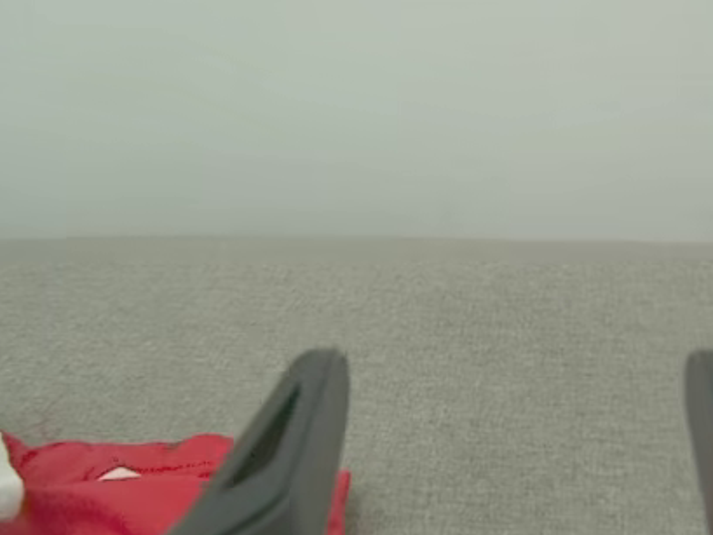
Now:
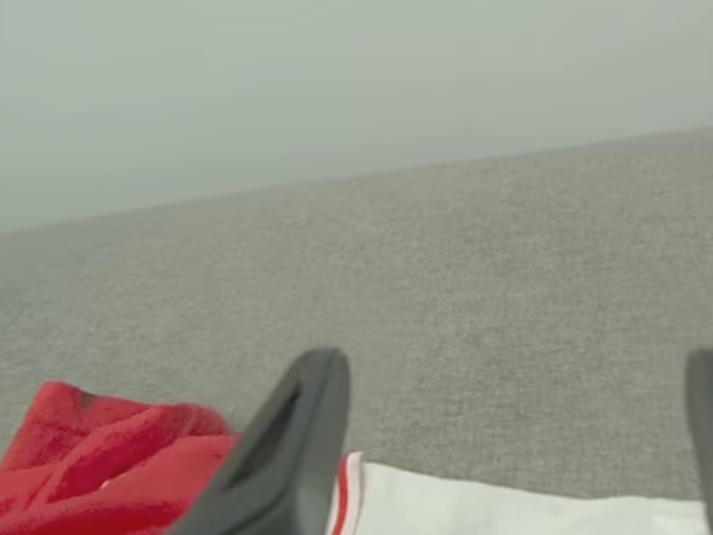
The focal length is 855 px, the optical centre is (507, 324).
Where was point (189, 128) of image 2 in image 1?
[169, 160]
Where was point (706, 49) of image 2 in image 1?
[693, 165]
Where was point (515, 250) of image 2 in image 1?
[495, 341]
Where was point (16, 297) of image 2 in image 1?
out of view
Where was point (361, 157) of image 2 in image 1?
[340, 216]
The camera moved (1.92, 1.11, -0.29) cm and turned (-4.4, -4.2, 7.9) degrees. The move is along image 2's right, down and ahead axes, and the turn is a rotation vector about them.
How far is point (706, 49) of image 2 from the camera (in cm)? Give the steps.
In image 1: (693, 165)
Lens distortion: small
With the camera's turn undone = (693, 165) rotated by (4.4, 4.2, -7.9) degrees = (734, 63)
Disparity in x = 734 - 706 = 28 px
Pixels from centre = 734 - 507 = 227 px
Depth = (focal length · move right - pixels from centre · move ahead) / disparity = (855 · 1.92 - 227 · (-0.29)) / 28 = (1641.6 - (-65.83)) / 28 = 1707.43 / 28 = 61.0 cm
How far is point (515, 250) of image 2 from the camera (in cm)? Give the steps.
In image 1: (495, 341)
Lens distortion: small
With the camera's turn undone = (495, 341) rotated by (4.4, 4.2, -7.9) degrees = (556, 273)
Disparity in x = 556 - 515 = 41 px
Pixels from centre = 556 - 507 = 49 px
Depth = (focal length · move right - pixels from centre · move ahead) / disparity = (855 · 1.92 - 49 · (-0.29)) / 41 = (1641.6 - (-14.21)) / 41 = 1655.81 / 41 = 40.4 cm
